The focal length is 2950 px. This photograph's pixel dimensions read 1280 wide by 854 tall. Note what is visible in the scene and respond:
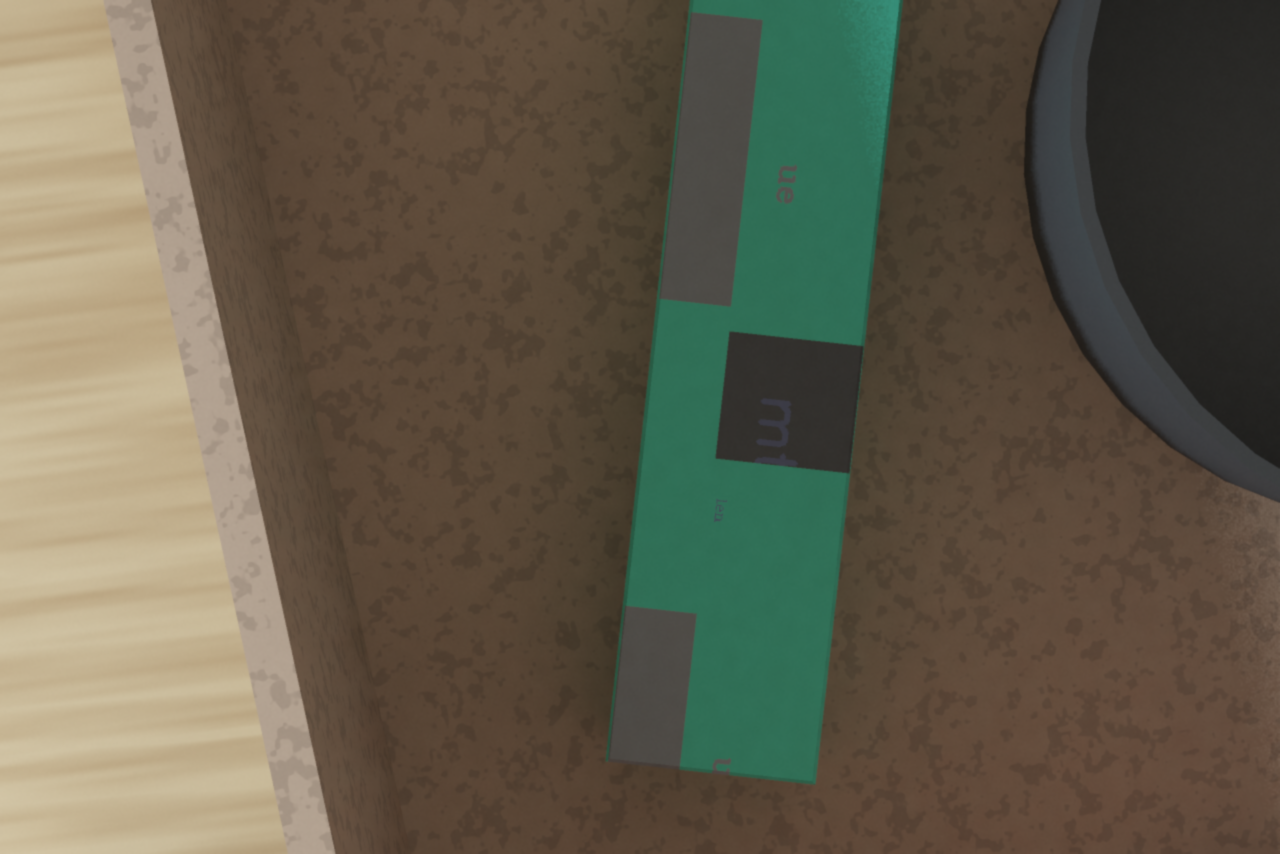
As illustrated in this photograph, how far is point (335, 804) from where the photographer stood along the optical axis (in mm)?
564

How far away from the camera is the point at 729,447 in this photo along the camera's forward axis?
0.629 meters

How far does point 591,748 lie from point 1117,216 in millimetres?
168

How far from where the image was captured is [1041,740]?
666mm

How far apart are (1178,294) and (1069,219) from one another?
0.080m

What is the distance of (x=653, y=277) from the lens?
66.5cm

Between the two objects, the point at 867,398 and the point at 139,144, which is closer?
the point at 139,144

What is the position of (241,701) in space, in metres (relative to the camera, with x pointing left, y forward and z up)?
(0.090, 0.670, -0.062)

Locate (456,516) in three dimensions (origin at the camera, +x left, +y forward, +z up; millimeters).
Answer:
(41, 666, -20)

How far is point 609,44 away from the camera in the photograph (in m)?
0.665

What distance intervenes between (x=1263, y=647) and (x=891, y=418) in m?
0.098

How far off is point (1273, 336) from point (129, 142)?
0.261 metres

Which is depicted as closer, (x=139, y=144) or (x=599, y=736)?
(x=139, y=144)

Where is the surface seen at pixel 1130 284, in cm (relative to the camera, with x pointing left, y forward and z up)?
(-11.0, 66.0, 3.2)

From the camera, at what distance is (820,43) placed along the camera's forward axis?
628 mm

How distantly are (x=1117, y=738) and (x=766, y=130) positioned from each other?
0.160 meters

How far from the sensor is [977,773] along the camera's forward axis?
0.666 m

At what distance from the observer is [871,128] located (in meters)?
0.628

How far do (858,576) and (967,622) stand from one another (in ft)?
0.087

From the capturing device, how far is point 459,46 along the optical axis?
0.665 m

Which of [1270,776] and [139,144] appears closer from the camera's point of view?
[139,144]
